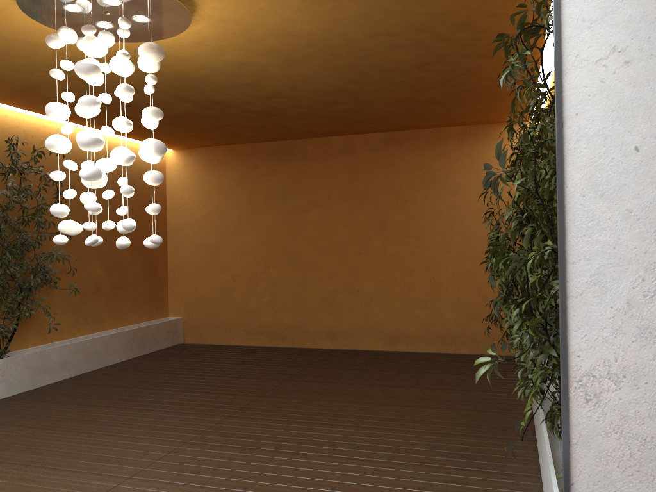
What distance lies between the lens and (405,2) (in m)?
3.61

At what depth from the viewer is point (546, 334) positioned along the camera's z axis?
2.38m

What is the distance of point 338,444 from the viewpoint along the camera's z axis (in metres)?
4.14

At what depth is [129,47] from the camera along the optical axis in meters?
4.31

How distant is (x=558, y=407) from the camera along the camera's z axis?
8.50ft

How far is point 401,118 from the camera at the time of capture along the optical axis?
273 inches

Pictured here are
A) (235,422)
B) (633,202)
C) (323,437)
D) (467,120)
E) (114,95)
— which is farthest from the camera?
(467,120)

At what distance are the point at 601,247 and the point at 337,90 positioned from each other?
422 cm

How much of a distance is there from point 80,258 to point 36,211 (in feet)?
3.68

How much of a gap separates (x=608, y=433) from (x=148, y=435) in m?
3.62

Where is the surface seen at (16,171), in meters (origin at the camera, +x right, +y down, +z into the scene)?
(-3.38, -0.81, 6.18)

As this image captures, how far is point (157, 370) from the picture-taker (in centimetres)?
679

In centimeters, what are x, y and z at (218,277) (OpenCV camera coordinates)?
(-165, 47, 860)

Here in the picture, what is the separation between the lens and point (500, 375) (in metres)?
2.05

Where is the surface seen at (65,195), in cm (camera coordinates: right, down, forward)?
(-161, -31, 348)

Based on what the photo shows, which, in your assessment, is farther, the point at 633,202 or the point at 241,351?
the point at 241,351

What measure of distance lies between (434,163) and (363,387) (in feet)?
10.8

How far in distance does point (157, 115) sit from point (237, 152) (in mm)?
5051

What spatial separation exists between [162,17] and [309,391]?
367 cm

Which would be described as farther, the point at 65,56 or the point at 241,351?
the point at 241,351

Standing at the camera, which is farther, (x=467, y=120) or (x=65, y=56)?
(x=467, y=120)

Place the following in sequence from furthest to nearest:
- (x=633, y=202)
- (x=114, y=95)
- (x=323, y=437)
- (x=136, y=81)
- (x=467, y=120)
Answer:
(x=467, y=120), (x=114, y=95), (x=136, y=81), (x=323, y=437), (x=633, y=202)

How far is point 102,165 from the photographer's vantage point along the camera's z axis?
3.54 meters
